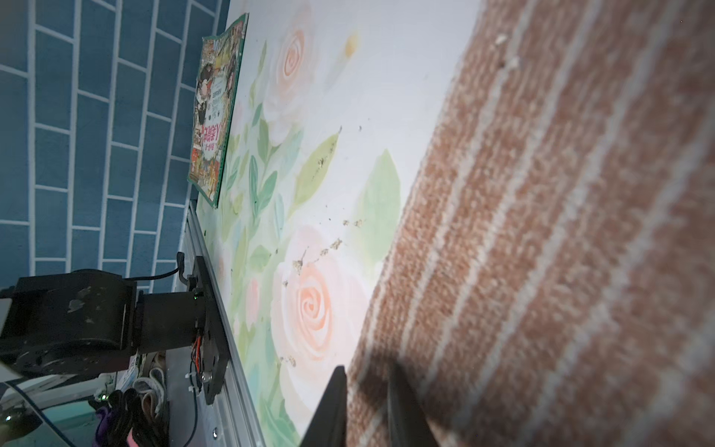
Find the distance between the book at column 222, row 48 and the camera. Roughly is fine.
About 14 inches.

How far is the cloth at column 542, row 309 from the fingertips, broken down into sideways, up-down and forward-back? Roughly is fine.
2 inches right; 2 inches up; 1 inch back.

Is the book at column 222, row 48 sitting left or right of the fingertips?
Left.

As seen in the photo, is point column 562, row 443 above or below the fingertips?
Point column 562, row 443 appears below the fingertips in the photo.

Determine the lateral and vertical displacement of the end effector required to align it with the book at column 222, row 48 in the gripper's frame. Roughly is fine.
The gripper should go 8 inches left and 6 inches up.

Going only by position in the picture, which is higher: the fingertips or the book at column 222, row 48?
In the picture, the book at column 222, row 48 appears higher than the fingertips.

